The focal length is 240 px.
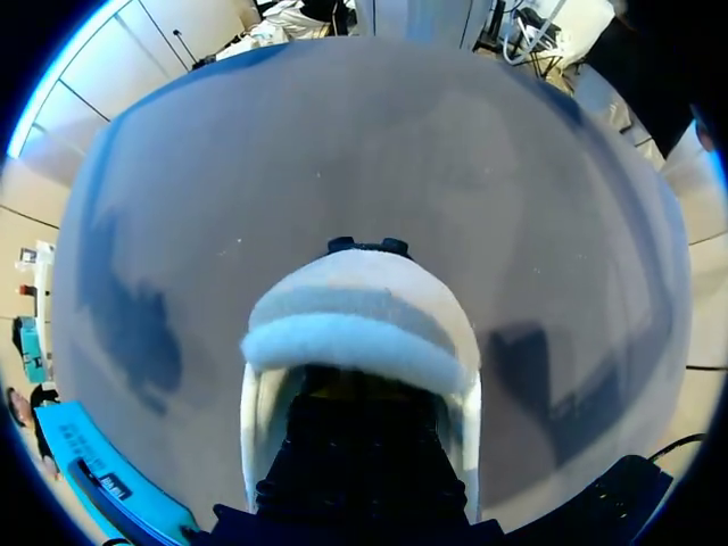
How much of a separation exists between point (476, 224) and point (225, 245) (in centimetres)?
18.7

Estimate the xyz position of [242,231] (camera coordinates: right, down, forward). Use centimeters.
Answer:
(-9.0, -3.6, 16.4)

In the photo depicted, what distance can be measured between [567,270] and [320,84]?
288 millimetres

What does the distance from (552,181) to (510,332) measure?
0.486 feet

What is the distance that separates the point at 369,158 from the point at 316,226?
67 millimetres

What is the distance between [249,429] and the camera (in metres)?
0.065

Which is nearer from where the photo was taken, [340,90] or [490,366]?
[490,366]

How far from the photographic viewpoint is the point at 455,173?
0.162 m

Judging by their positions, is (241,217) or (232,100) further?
(232,100)

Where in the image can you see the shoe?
[364,300]

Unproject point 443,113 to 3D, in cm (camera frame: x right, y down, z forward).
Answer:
(7.3, -14.9, 17.1)

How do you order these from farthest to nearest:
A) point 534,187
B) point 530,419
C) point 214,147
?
point 214,147
point 534,187
point 530,419

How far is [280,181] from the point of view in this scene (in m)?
0.168

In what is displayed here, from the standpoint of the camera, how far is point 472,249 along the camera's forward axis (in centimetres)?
15.4

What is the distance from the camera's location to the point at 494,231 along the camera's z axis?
0.155 metres

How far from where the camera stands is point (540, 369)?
139 mm

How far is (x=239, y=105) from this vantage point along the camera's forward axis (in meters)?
0.186

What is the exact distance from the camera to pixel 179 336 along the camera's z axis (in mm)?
156
